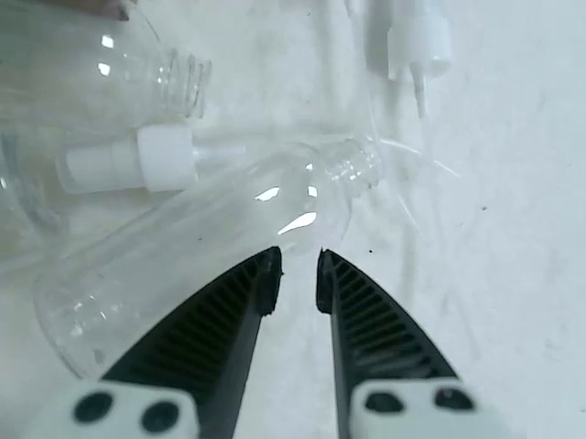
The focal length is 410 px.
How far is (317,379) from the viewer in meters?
0.179

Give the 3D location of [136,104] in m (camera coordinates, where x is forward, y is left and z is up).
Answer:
(0.158, 0.064, 0.044)

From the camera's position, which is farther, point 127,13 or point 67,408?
point 127,13

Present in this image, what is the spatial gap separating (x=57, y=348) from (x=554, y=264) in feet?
0.712

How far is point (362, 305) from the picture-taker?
115 mm

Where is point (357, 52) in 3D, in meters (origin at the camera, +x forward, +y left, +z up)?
(0.174, -0.023, 0.070)

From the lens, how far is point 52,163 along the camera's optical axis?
15.3 centimetres

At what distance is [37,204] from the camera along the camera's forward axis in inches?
5.99

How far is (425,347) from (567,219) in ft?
0.467

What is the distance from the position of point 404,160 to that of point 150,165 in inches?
4.12

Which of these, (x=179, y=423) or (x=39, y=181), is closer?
(x=179, y=423)

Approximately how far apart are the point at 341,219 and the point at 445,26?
0.085m

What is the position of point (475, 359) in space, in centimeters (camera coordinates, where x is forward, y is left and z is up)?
(19.0, -7.9, -6.4)

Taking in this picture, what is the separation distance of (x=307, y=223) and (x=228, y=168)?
0.128ft

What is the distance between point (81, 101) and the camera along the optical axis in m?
0.154

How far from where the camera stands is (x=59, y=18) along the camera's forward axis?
151 mm

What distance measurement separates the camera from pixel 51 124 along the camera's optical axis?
0.500 feet

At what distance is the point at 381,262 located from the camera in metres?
0.180

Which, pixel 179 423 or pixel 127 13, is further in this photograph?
pixel 127 13

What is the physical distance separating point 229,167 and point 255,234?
0.029 m

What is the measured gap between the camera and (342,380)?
0.297ft
